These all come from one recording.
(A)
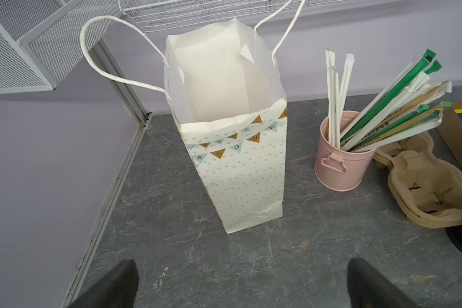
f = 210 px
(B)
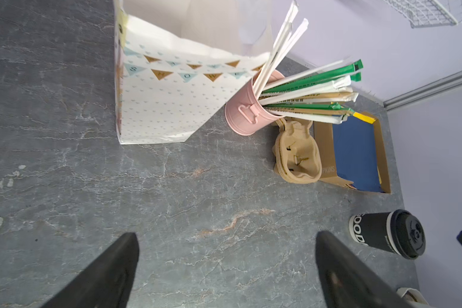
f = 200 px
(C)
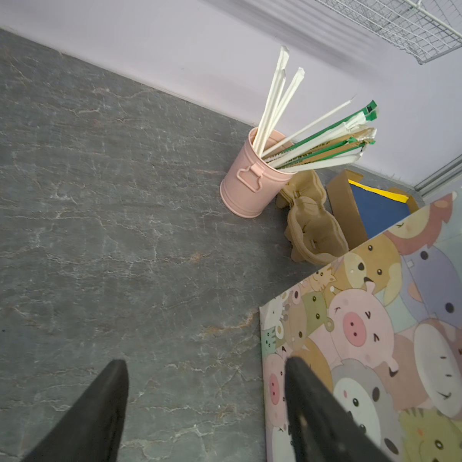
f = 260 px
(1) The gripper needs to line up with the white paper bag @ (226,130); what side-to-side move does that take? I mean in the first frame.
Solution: Left by 0.008 meters
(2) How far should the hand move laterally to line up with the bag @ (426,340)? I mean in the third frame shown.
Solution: Right by 0.160 meters
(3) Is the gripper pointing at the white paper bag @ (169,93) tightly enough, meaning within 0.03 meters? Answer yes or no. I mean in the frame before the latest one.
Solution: No
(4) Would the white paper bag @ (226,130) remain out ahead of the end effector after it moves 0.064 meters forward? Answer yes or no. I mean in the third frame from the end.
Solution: Yes
